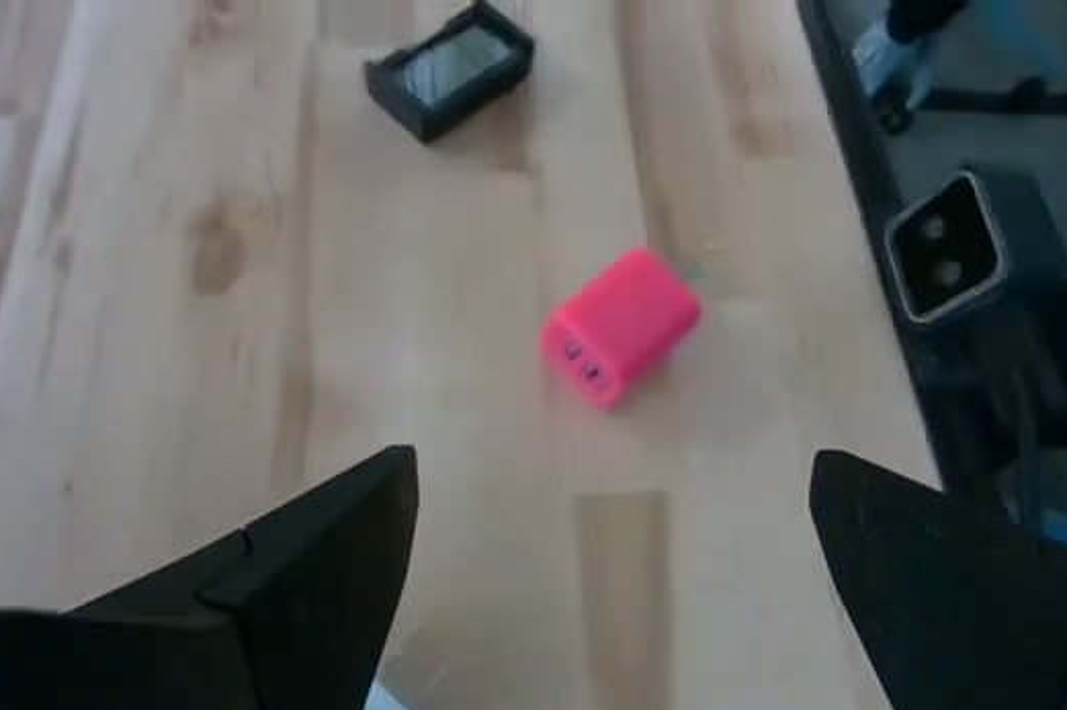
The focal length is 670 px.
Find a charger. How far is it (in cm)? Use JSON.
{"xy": [621, 330], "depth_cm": 20.3}
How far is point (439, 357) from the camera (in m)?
0.226
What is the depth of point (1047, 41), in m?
1.477
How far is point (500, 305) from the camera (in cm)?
23.7
